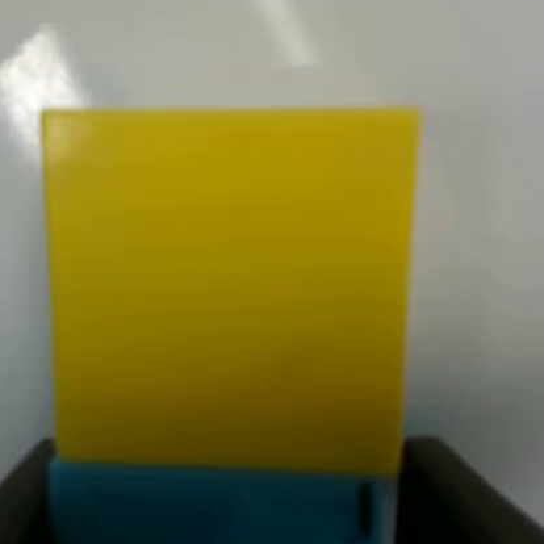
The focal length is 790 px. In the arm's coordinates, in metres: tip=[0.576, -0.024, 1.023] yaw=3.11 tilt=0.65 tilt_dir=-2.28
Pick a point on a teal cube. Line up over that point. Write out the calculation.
Teal cube: pixel (208, 523)
Spot straight below the gripper: (235, 502)
Offset right in the image ≈ -0.013 m
Offset up in the image ≈ 0.001 m
Image right, in the arm's axes = (cos(yaw), sin(yaw)) = (cos(3.11), sin(3.11)) = (-1.000, 0.032)
Image up, in the arm's axes = (-sin(yaw), cos(yaw)) = (-0.032, -1.000)
Move = offset right × image right + offset up × image up = -0.013 × (-1.000, 0.032) + 0.001 × (-0.032, -1.000) = (0.013, -0.001) m
Target = tip + move = (0.576, -0.024) + (0.013, -0.001) = (0.589, -0.025) m
Distance to move = √(0.013² + (-0.001)²) = 0.013 m
Lined up before the move (within 0.02 m)? 0.013 < 0.02, so yes
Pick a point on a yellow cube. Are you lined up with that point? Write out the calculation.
Yellow cube: pixel (227, 288)
Spot straight below the gripper: (235, 502)
Offset right in the image ≈ -0.013 m
Offset up in the image ≈ 0.030 m
Image right, in the arm's axes = (cos(yaw), sin(yaw)) = (cos(3.11), sin(3.11)) = (-1.000, 0.032)
Image up, in the arm's axes = (-sin(yaw), cos(yaw)) = (-0.032, -1.000)
Move = offset right × image right + offset up × image up = -0.013 × (-1.000, 0.032) + 0.030 × (-0.032, -1.000) = (0.012, -0.030) m
Target = tip + move = (0.576, -0.024) + (0.012, -0.030) = (0.588, -0.054) m
Distance to move = √(0.012² + (-0.030)²) = 0.032 m
Lined up (within 0.02 m)? 0.032 ≥ 0.02, so no
